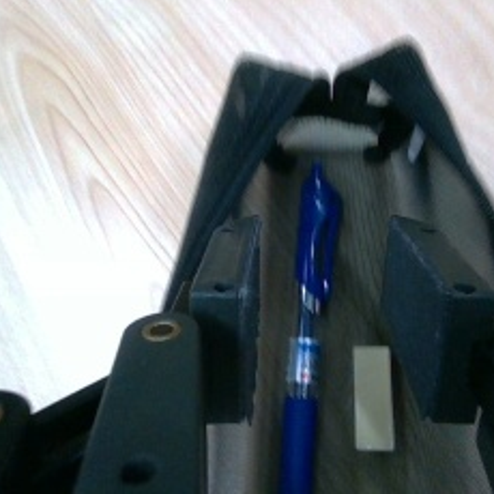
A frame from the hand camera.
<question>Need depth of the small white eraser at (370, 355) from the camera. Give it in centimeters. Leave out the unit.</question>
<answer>17.3</answer>
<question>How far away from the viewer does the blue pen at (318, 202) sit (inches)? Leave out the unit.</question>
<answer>7.6</answer>
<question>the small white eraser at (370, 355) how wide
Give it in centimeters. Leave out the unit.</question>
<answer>1.2</answer>
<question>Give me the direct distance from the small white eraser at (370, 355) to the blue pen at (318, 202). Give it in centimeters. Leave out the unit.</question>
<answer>6.3</answer>
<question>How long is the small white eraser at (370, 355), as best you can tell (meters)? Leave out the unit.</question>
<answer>0.035</answer>
